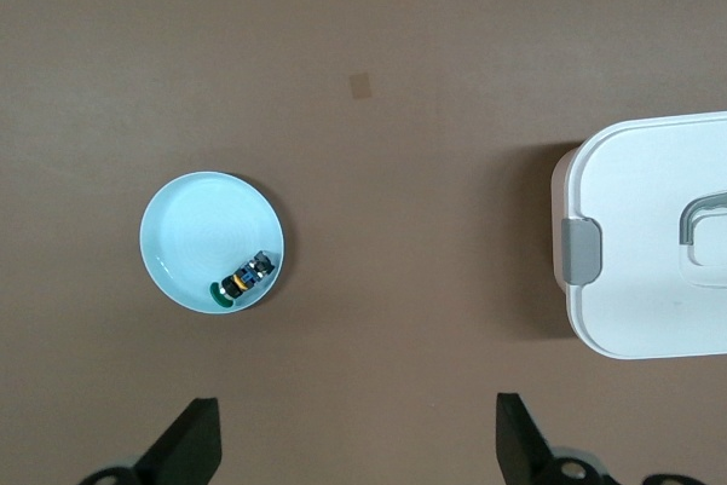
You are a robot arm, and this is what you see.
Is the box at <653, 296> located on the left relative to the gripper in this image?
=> No
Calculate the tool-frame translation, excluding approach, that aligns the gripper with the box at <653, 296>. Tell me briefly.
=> You'd move 10.4 inches to the right and 1.2 inches down.
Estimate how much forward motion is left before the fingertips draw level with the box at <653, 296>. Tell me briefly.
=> 11.2 inches.
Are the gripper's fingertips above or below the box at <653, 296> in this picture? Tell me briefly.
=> In the picture, the gripper's fingertips are below the box at <653, 296>.
